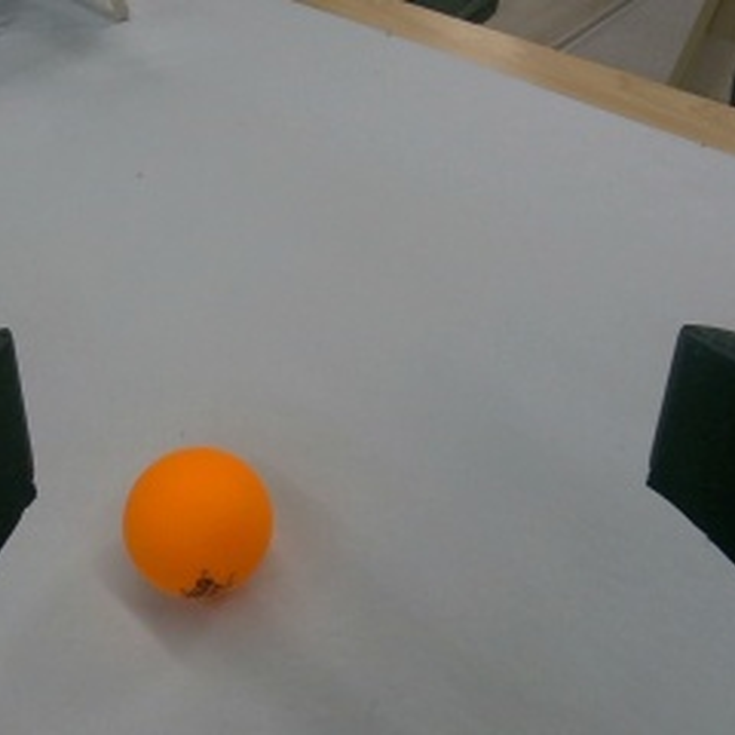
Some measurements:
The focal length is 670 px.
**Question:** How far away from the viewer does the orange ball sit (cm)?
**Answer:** 16.8

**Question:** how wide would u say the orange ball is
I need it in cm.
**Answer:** 3.8

